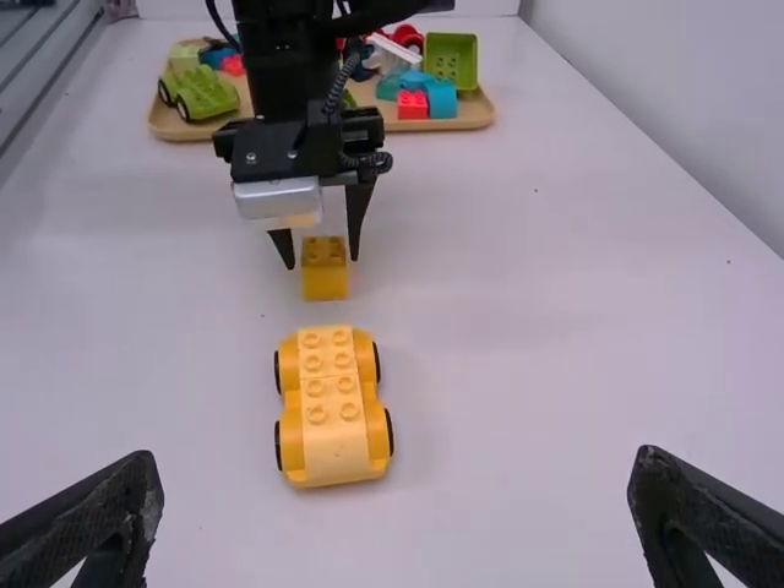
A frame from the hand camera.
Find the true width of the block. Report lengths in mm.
roughly 32 mm
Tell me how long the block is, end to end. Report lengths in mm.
roughly 49 mm
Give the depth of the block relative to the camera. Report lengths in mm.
roughly 339 mm
